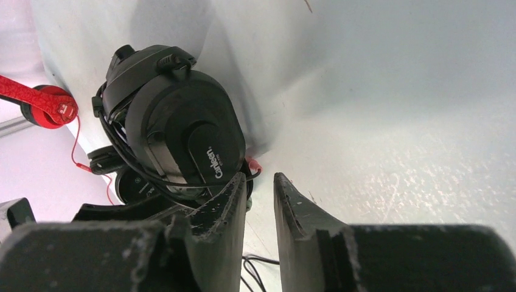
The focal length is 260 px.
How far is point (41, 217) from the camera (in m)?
0.75
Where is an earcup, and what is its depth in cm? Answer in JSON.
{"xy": [33, 114], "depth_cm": 49.4}
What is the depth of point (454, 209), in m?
0.13
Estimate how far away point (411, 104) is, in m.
0.12
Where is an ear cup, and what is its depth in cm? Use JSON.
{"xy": [106, 162], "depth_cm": 36.3}
